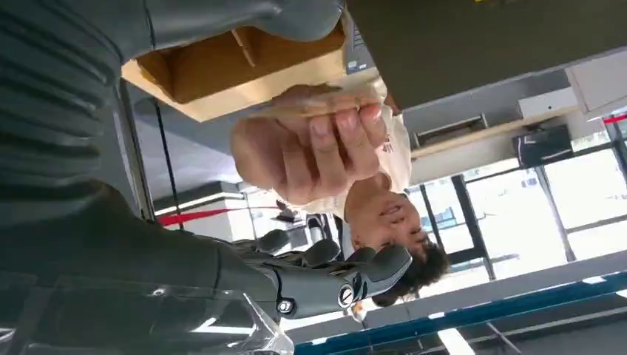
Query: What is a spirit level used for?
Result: It is used to check whether a surface is perfectly horizontal or vertical.
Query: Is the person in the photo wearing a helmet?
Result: No, the person's head is bare and their dark hair is showing.
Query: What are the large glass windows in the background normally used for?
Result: They let daylight into the room and let people see outside.
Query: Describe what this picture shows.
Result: In an upside-down view of a bright indoor room, a smiling person with dark hair holds out a hand near a dark grey robot hand, with a brown box and large windows also in view.
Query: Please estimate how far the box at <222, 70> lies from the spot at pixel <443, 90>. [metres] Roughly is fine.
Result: 0.23
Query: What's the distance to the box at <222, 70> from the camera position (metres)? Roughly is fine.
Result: 0.33
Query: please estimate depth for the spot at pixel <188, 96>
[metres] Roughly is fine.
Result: 0.33
